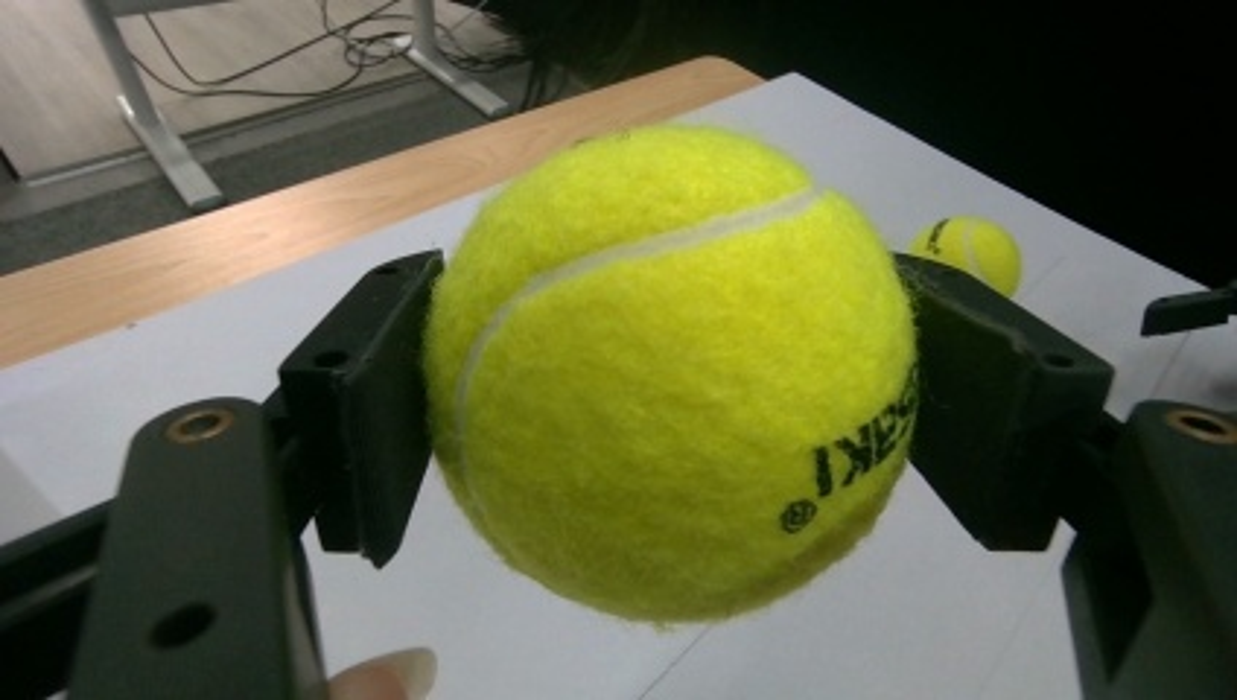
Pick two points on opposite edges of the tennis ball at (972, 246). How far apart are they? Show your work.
Physical size: about 5.4 cm
Endpoints: (930, 228), (1018, 267)
Size in the image = sqrt((1018 - 930)^2 + (267 - 228)^2) = 96 px
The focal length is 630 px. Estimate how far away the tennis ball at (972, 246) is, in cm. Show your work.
Depth = focal length * physical size / size in the image = 630 * 5.4 / 96 = 35.4 cm
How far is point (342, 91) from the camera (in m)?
1.829
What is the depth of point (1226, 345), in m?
0.436
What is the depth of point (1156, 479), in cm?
6.3
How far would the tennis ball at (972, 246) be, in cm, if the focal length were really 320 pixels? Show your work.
Depth = focal length * physical size / size in the image = 320 * 5.4 / 96 = 18.0 cm
